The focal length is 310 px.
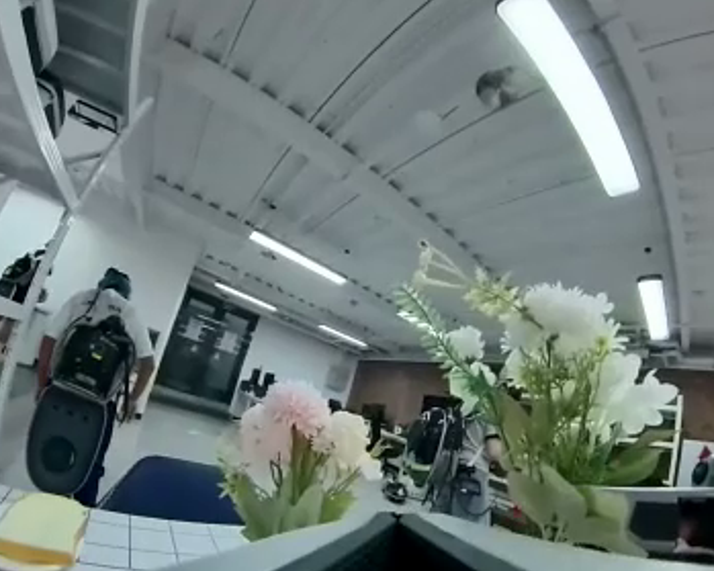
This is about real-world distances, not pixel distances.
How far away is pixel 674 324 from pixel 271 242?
15.269ft

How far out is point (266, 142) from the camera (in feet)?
8.769

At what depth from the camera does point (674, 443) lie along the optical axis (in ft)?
6.648

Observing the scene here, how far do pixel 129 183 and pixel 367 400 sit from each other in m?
4.332

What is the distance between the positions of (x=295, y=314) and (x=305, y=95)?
10.275 feet

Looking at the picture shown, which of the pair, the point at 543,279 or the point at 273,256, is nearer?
the point at 543,279

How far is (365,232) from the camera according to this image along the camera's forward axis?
136.46 inches

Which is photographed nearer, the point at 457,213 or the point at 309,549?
the point at 309,549

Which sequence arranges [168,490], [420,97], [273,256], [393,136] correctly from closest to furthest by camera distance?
1. [168,490]
2. [420,97]
3. [393,136]
4. [273,256]

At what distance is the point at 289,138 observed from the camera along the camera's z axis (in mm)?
2297

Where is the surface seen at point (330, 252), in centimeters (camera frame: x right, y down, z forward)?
(-34.5, -42.9, 411.6)

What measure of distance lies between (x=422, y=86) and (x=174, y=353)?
463.5 cm

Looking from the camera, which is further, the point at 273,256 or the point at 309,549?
the point at 273,256

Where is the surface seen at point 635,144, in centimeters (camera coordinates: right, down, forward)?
(162.2, -97.3, 144.4)

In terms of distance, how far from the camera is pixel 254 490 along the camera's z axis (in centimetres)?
22.4

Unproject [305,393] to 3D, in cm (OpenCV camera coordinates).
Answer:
(-4.7, 9.3, 25.9)

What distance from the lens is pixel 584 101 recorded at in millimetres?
1159

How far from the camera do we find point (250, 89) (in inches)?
84.71

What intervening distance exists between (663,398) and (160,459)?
0.882m

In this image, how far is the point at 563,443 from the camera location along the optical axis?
0.153 m

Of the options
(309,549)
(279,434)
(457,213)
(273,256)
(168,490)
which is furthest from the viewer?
(273,256)

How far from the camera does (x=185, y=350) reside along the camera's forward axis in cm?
446.4

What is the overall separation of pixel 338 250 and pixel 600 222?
2886 mm
